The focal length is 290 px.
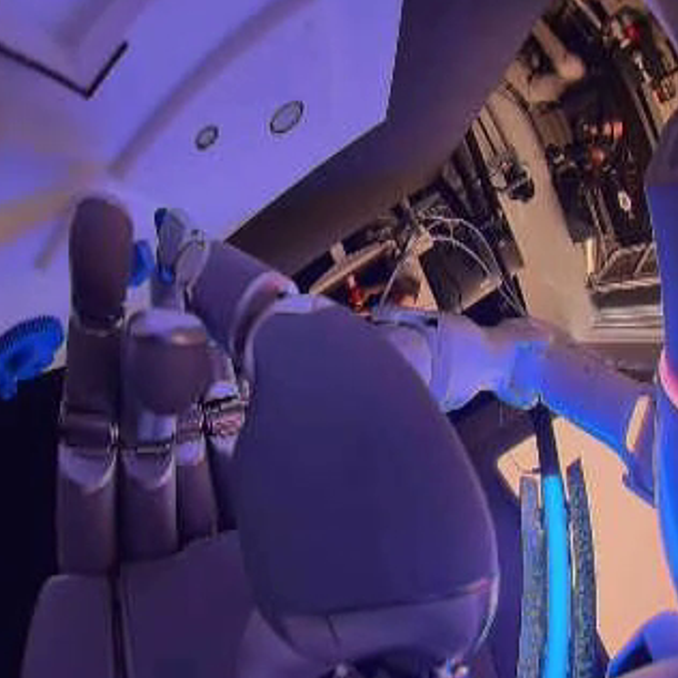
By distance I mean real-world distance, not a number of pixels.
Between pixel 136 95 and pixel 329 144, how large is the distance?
165 mm

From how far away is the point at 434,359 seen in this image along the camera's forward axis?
349 mm

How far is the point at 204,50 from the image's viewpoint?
8.0 centimetres

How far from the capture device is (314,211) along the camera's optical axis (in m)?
0.36

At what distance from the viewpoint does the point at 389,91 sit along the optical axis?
0.20 metres

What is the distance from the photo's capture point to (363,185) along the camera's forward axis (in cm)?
38.8

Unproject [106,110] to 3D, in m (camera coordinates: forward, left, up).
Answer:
(0.072, 0.083, 0.073)

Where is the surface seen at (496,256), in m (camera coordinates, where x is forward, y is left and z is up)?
(0.610, -0.361, 0.148)

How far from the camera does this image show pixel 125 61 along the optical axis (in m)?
0.06

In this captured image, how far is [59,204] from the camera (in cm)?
8.3

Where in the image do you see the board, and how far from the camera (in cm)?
[84, 125], 6.8 cm

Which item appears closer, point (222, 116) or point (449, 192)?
point (222, 116)

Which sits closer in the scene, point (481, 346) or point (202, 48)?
point (202, 48)

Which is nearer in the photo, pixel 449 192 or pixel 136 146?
pixel 136 146

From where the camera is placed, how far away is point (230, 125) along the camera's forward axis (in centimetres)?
12.6

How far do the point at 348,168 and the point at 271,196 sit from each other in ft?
0.34

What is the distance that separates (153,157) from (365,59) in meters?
0.13

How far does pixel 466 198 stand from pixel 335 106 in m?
0.54
